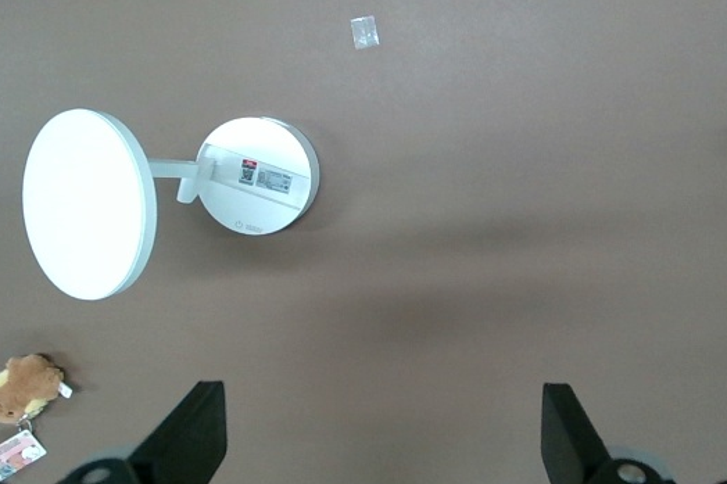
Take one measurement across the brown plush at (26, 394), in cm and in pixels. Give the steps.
Physical span ~ 5.9 cm
Edges: (3, 370), (41, 410)
Span in the image = sqrt((41 - 3)**2 + (410 - 370)**2) = 55 px
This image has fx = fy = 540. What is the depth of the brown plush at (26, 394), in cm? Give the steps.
Distance from the camera = focal length * physical span / span in the image = 540 * 5.9 / 55 = 57.9 cm
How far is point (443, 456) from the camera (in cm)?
60.0
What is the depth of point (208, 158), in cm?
52.8
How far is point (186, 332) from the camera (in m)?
0.592
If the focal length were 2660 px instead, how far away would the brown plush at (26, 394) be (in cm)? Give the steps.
Distance from the camera = focal length * physical span / span in the image = 2660 * 5.9 / 55 = 285.3 cm
